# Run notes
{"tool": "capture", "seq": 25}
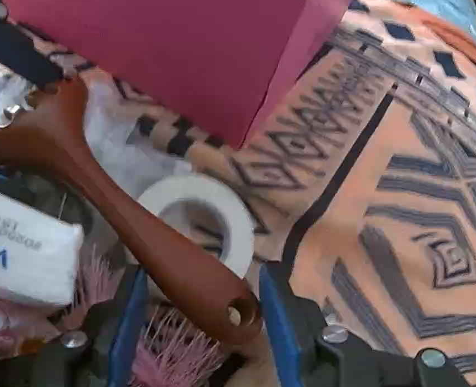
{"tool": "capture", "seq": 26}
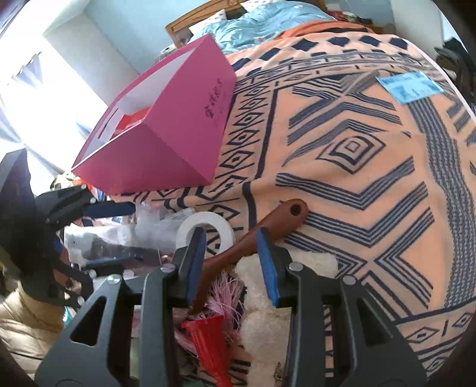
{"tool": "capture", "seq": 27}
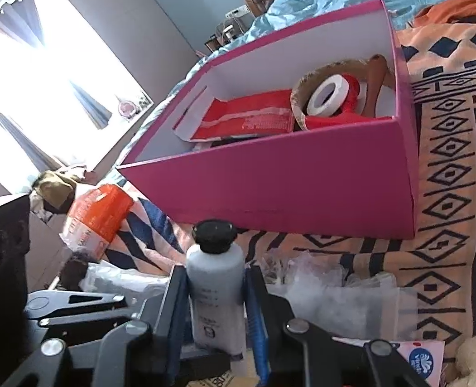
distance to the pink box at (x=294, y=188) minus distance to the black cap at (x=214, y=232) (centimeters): 8.5
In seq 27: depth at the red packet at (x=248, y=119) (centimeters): 34.9
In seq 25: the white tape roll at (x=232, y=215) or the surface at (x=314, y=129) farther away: surface at (x=314, y=129)
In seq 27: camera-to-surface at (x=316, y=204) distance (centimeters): 19.7
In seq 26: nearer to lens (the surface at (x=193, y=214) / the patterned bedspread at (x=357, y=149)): patterned bedspread at (x=357, y=149)
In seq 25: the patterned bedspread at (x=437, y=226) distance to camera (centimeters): 21.4
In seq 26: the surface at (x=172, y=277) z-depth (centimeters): 6.7
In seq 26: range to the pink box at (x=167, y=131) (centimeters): 15.2
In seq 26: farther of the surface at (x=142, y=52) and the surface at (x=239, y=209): surface at (x=142, y=52)
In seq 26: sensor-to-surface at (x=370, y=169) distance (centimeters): 12.7
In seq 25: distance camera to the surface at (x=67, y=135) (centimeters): 11.8
